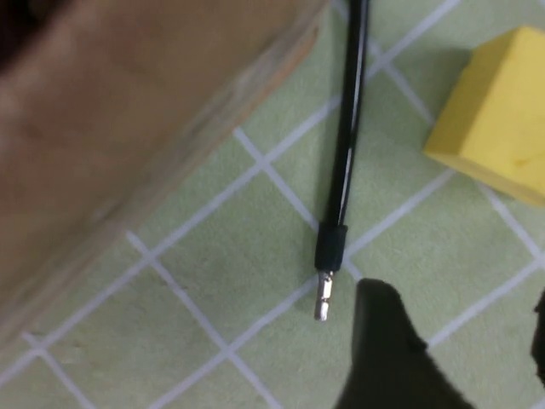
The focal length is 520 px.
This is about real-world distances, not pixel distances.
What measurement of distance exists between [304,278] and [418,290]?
0.125 feet

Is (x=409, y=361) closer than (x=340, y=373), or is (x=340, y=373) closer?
(x=409, y=361)

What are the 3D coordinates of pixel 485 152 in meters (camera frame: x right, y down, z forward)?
(0.053, -0.016, 0.129)

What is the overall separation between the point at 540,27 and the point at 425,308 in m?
0.10

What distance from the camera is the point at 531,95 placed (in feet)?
0.42

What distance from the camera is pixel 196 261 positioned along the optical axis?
0.17m

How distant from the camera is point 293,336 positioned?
17.5 centimetres

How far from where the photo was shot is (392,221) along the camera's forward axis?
6.73 inches

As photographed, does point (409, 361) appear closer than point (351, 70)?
Yes

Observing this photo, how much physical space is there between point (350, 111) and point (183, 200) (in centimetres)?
6.1

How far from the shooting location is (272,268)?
174 mm

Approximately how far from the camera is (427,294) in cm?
17.3

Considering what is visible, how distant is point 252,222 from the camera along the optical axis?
0.17 m

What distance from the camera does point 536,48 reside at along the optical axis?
0.13 m

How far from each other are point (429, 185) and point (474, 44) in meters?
0.05

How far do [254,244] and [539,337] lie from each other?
88 mm

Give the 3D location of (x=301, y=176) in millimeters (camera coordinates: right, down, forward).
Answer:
(10, -13, 170)

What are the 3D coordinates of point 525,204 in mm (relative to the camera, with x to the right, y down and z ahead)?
(83, -4, 169)

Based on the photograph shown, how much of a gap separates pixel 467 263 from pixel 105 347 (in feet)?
0.41

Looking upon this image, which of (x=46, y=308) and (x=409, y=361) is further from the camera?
(x=46, y=308)

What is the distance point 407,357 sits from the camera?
77 mm
